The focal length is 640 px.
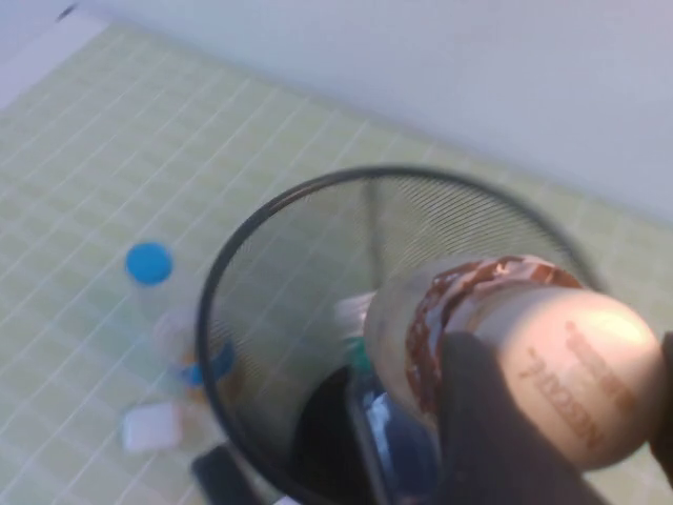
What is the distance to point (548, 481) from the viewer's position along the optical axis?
0.069 metres

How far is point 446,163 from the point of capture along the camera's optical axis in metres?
0.800

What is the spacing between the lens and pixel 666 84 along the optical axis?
56.9cm

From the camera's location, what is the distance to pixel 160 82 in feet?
3.119

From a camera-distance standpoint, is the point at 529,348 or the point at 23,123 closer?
the point at 529,348

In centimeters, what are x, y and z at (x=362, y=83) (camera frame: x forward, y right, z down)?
(76.8, 3.3, -22.0)

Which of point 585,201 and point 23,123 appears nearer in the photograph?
point 585,201

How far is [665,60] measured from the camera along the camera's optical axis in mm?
553

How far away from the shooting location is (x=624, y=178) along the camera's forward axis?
0.672 meters

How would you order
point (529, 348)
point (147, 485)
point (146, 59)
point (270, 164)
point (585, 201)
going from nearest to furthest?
point (529, 348) → point (147, 485) → point (585, 201) → point (270, 164) → point (146, 59)

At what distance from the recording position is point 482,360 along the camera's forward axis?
0.103 m

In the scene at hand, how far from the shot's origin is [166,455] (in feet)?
1.992

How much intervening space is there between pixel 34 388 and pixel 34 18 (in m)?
0.550

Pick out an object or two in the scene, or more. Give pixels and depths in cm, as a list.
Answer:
- small brown-banded bottle (505, 347): 10.7 cm

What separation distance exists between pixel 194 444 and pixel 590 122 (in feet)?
1.642

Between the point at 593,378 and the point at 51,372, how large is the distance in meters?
0.665

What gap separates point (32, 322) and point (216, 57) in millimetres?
455

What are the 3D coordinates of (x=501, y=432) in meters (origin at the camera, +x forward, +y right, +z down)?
(0.081, 0.021, 0.021)
